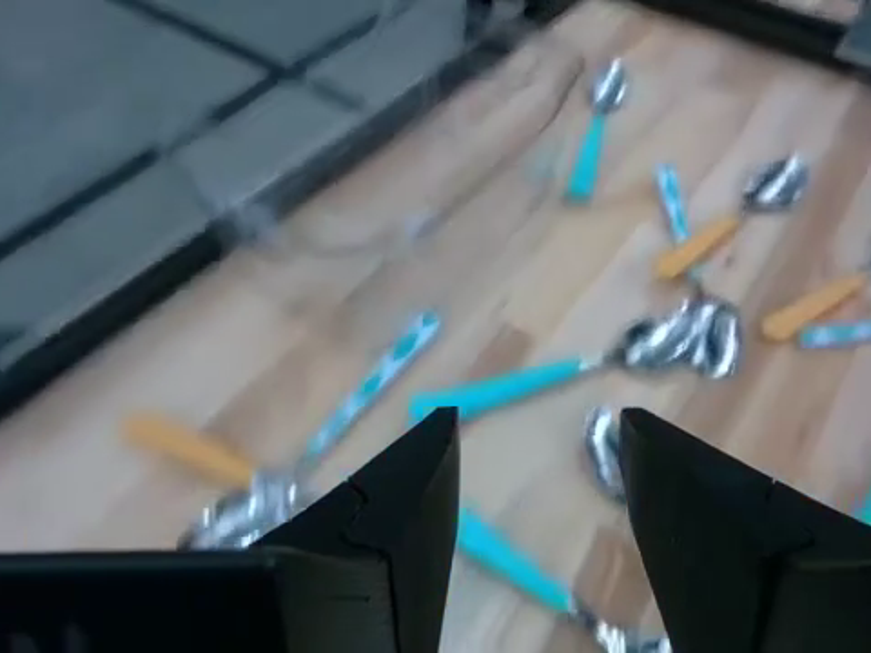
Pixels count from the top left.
<question>Identify whether the teal handle seen at column 483, row 543 is left or right of the gripper in the image.</question>
<answer>It's left for the teal handle seen at column 483, row 543.</answer>
<question>Estimate the distance from the fingertips to the orange handle seen at column 821, row 300.</question>
<answer>38.3 centimetres, roughly.</answer>
<question>The teal handle seen at column 483, row 543: how far in front of the fingers, along the direction the hand points?</question>
<answer>About 15.5 centimetres.</answer>
<question>Determine the vertical component, in the gripper camera image, of the teal handle seen at column 483, row 543's offset from the gripper's pointing line.</question>
<answer>Moving 15.4 centimetres down aligns it.</answer>
